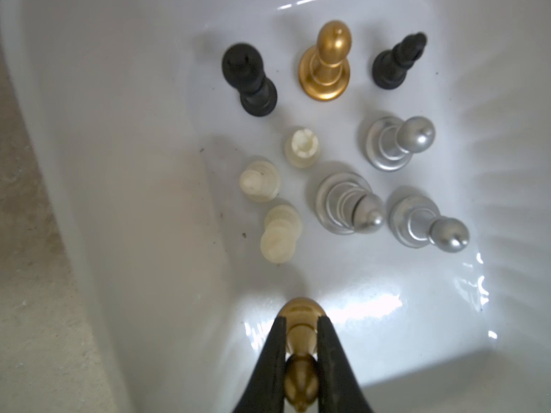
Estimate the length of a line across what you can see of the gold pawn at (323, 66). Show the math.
Physical span: about 3.3 cm
Edges: (322, 100), (326, 23)
Span in the image = sqrt((326 - 322)^2 + (100 - 23)^2) = 77 px
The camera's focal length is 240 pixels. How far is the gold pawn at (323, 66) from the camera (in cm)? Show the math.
Depth = focal length * physical span / span in the image = 240 * 3.3 / 77 = 10.3 cm
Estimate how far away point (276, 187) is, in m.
0.121
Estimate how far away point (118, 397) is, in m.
0.065
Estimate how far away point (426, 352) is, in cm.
13.5
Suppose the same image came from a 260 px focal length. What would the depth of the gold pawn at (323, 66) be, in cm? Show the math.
Depth = focal length * physical span / span in the image = 260 * 3.3 / 77 = 11.1 cm
